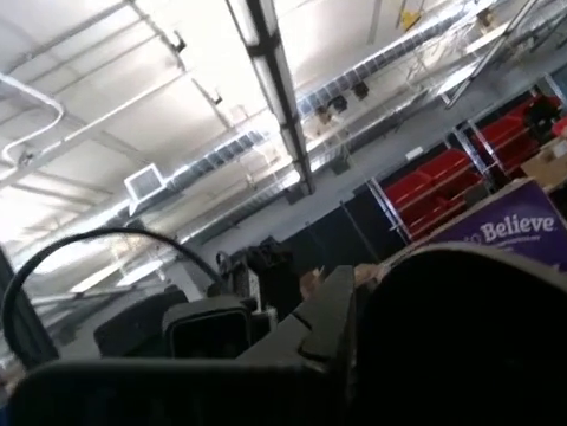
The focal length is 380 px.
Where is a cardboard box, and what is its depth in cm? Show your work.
Location: (548, 167)
Edges: (540, 150), (565, 177)
Size in the image = √((565 - 540)² + (177 - 150)²) = 37 px
Real size ≈ 27.9 cm
Distance = focal length · real size / size in the image = 380 · 27.9 / 37 = 286.5 cm
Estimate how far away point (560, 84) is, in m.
4.600
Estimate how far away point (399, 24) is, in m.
3.700
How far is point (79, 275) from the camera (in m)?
3.989
